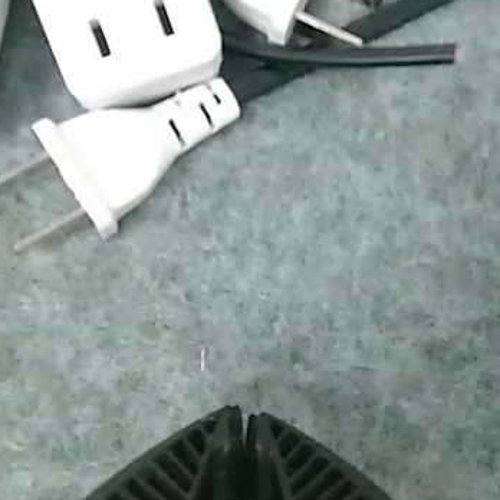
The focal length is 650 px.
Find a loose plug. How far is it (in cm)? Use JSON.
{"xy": [117, 153], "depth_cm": 12.7}
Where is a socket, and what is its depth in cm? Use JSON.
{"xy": [124, 36], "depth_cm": 12.0}
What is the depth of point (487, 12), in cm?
15.2
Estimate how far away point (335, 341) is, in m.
0.14
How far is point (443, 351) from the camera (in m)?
0.14
